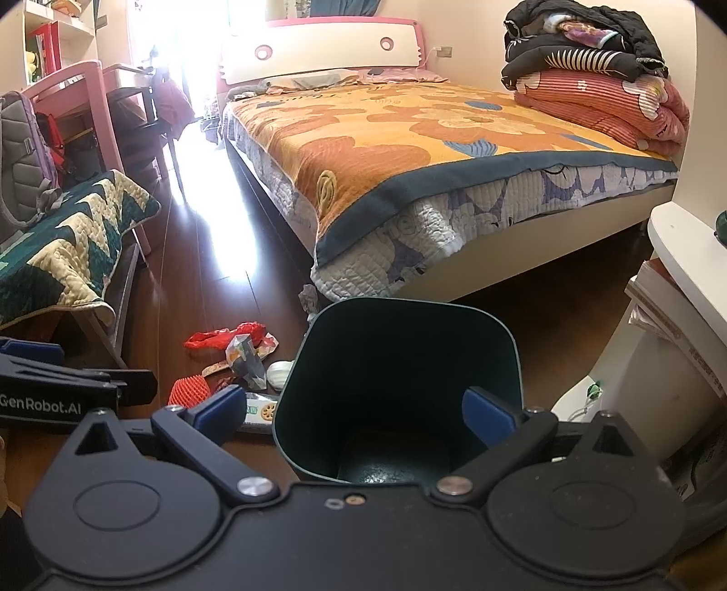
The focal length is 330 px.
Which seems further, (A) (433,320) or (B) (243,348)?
(B) (243,348)

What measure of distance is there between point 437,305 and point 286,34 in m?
2.059

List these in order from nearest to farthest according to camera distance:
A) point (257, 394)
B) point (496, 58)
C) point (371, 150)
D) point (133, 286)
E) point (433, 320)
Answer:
1. point (433, 320)
2. point (371, 150)
3. point (257, 394)
4. point (133, 286)
5. point (496, 58)

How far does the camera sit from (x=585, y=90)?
717 mm

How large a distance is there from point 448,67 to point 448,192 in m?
2.049

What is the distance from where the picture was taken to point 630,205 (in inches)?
26.66

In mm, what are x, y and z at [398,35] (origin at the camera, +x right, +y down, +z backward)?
(282, -1843, -1734)

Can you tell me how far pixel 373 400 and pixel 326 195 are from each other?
28.5 centimetres

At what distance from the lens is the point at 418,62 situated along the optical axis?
73.98 inches

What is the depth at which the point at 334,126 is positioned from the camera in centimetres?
59.4

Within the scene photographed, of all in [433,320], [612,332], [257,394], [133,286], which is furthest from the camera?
[133,286]

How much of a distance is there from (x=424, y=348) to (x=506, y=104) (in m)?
1.127

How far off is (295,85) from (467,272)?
5.137 feet

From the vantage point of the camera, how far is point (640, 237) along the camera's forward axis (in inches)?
39.90

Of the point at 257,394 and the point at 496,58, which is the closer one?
the point at 257,394

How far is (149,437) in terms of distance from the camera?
0.075 meters

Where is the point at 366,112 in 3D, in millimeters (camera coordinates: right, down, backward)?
(25, -483, -737)

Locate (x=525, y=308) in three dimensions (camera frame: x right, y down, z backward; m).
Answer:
(0.401, 0.000, -0.737)

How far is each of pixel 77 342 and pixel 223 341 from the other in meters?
0.331

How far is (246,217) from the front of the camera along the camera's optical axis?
116.9 centimetres

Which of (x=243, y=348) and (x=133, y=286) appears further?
(x=133, y=286)

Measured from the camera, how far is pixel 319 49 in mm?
1622

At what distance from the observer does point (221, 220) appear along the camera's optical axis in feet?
3.873
